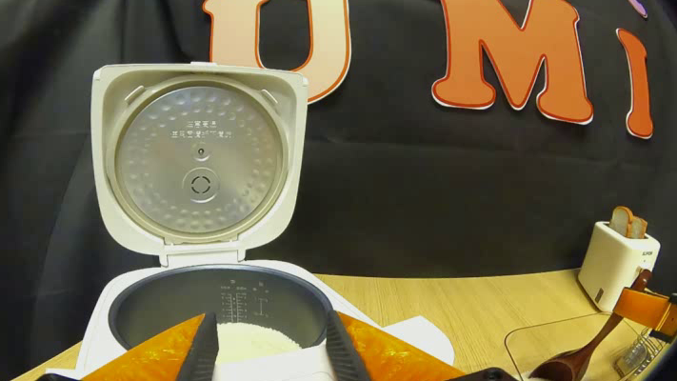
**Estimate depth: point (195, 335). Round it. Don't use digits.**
eleven centimetres

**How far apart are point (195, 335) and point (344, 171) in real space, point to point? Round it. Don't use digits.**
forty-five centimetres

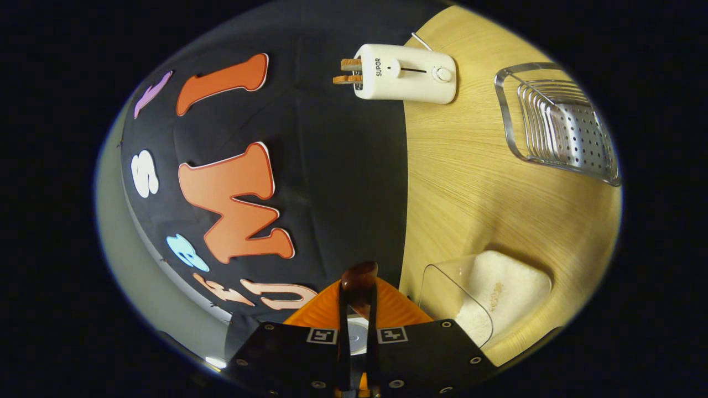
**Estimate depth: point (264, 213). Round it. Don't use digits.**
forty-two centimetres

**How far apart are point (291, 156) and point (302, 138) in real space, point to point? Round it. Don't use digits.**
six centimetres

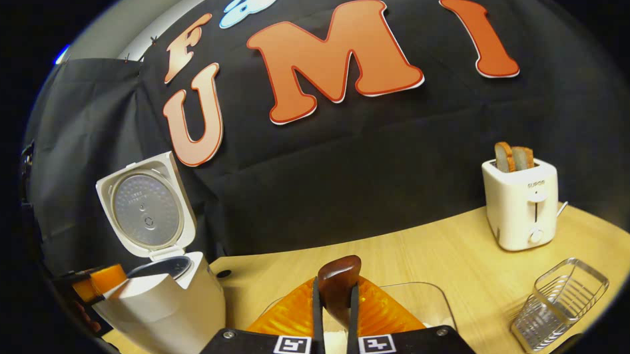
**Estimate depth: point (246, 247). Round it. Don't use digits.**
sixty-six centimetres

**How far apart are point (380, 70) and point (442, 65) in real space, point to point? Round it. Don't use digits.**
fifteen centimetres

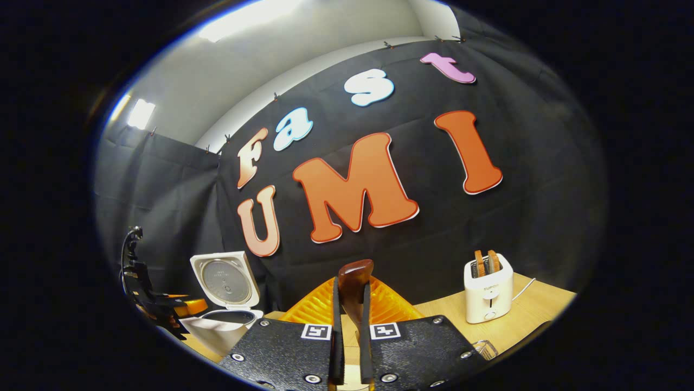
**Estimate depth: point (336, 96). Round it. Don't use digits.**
sixty-two centimetres

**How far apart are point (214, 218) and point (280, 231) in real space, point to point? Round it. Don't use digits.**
sixty-one centimetres

